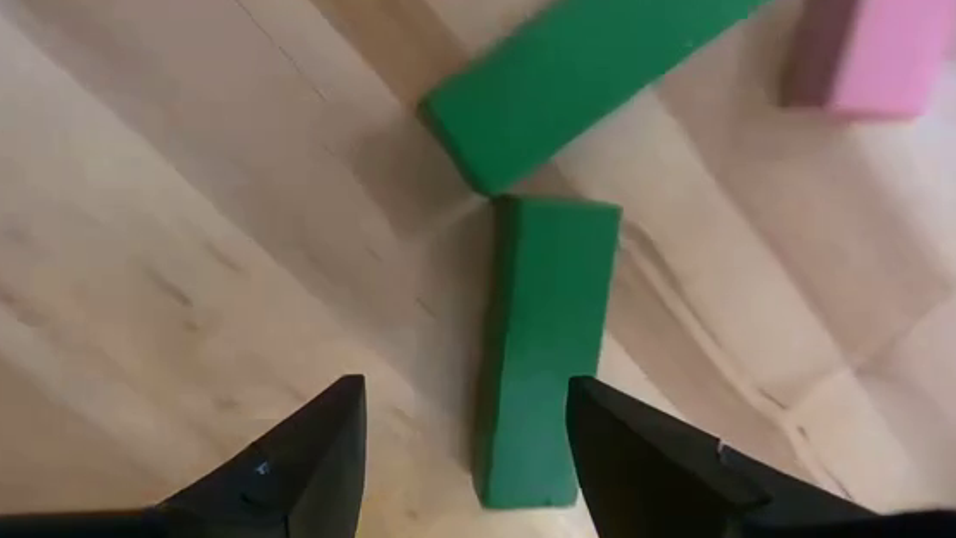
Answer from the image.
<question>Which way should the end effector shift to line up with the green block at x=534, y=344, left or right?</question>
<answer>right</answer>
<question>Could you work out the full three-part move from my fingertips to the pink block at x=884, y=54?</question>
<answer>right by 10.0 centimeters, up by 6.5 centimeters and forward by 5.2 centimeters</answer>
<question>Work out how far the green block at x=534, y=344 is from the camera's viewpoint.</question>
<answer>13.6 centimeters</answer>
